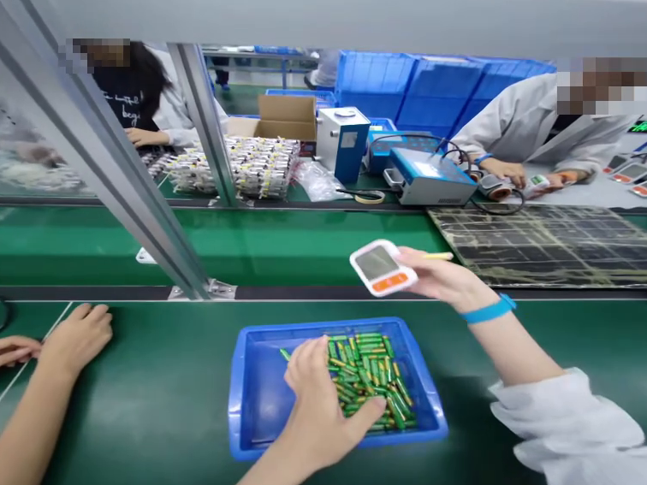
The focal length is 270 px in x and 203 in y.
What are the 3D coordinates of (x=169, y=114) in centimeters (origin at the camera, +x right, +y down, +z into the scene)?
(-51.9, -57.0, 89.5)

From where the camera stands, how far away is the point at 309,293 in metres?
0.513

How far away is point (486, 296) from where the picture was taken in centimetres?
32.5

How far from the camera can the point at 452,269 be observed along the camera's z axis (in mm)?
323

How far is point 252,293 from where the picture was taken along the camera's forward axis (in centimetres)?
50.1

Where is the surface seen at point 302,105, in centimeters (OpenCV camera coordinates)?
(-11.0, -91.5, 137.8)

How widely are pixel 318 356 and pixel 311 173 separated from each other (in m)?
0.688

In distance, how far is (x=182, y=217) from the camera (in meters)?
0.824

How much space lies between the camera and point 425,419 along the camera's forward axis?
355 millimetres

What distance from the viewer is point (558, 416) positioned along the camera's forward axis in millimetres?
278

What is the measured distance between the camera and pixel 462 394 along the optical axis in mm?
449

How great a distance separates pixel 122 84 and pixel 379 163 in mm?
855

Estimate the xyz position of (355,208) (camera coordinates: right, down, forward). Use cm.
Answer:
(8.9, -12.5, 76.0)

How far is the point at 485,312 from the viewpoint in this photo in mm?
328

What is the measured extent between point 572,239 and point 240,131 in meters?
1.496
